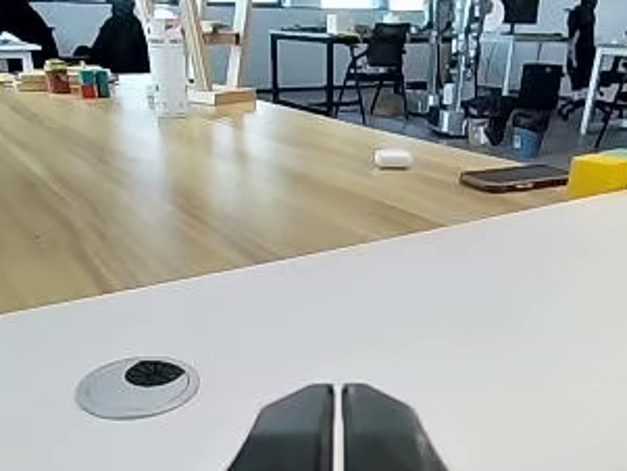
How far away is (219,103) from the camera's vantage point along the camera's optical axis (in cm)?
133.7

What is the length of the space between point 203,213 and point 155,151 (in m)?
0.313

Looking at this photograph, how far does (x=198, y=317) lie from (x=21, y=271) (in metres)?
0.176

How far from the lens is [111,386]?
30.2 cm

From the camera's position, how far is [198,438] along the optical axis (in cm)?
26.8

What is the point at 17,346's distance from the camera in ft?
1.085

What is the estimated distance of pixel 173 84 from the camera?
4.106ft

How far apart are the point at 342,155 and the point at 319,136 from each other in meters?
0.130

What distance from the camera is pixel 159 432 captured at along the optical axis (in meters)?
0.270

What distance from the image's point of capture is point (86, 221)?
0.579 m

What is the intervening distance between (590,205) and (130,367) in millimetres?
478

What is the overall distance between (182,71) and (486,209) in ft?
2.577

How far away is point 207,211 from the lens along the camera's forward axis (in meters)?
0.624

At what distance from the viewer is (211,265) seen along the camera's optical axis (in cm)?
49.1

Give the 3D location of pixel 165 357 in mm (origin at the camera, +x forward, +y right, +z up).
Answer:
(330, -79, -65)

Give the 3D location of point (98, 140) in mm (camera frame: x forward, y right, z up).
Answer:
(967, -316, 136)

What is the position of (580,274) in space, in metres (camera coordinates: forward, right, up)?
(0.455, 0.192, -0.029)

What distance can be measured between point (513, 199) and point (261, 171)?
302 millimetres
